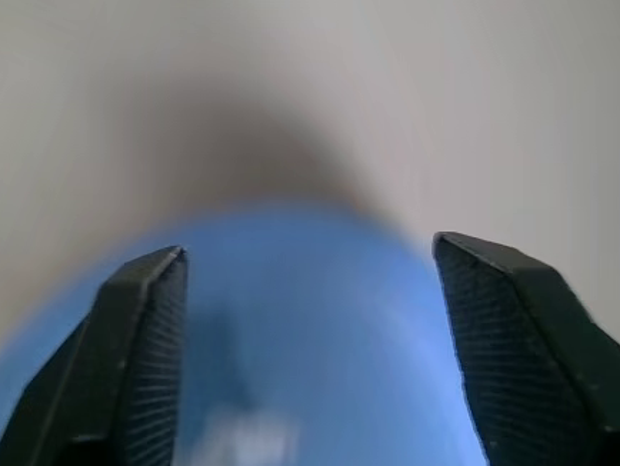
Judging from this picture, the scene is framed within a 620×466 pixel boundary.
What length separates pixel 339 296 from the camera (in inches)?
7.21

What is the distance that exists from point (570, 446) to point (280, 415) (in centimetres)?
11.1

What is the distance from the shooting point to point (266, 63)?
206 millimetres

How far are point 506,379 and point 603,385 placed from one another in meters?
0.01

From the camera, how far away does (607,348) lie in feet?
0.22

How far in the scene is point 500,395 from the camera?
80 millimetres

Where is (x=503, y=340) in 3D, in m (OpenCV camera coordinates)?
(0.026, 0.015, 0.078)

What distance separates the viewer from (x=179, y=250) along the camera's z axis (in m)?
0.10

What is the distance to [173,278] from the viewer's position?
0.09 metres

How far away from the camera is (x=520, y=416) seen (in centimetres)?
7.4

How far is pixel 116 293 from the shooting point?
2.89 inches

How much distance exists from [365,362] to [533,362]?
0.402 ft

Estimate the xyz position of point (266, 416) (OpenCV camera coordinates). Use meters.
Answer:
(-0.013, 0.053, 0.162)

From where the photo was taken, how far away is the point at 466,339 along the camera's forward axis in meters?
0.09

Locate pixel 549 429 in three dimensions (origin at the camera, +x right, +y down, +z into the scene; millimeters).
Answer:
(28, 23, 69)

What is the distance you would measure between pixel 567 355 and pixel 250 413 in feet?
0.36

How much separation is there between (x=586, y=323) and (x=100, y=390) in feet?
0.19
